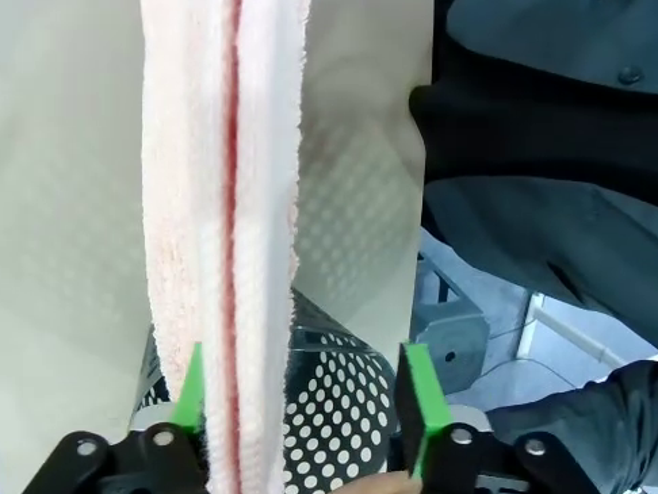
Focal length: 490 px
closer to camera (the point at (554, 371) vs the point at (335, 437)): the point at (335, 437)
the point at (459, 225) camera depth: 22.4 inches
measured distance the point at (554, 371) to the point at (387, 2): 85.9 inches
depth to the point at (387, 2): 19.7 inches
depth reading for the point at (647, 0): 12.1 inches
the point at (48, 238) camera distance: 17.8 inches
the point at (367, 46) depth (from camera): 20.1 inches
